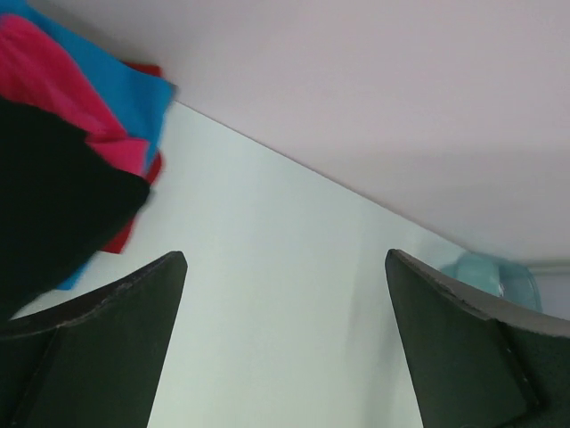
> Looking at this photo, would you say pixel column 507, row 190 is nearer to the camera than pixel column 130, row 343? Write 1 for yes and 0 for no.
0
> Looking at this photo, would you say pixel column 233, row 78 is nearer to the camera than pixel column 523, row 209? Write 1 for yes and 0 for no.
1
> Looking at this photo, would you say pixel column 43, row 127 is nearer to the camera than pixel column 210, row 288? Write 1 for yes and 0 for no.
1
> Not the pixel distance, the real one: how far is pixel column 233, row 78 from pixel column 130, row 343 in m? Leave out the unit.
0.389
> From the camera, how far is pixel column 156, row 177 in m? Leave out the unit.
0.424
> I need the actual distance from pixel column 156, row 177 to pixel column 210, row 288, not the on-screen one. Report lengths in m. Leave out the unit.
0.164
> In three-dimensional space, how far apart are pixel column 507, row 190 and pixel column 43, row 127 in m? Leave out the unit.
0.619
